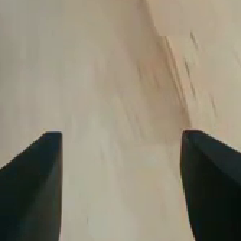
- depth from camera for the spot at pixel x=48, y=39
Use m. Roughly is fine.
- Approximately 0.28 meters
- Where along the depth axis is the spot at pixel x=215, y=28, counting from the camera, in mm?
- Approximately 296 millimeters
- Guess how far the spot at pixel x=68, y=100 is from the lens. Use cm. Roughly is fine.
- Approximately 26 centimeters
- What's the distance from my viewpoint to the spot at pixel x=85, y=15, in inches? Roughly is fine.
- Approximately 12 inches
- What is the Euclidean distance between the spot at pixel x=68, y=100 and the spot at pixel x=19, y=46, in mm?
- Approximately 50 millimeters
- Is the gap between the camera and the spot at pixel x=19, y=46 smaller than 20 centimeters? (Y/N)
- N
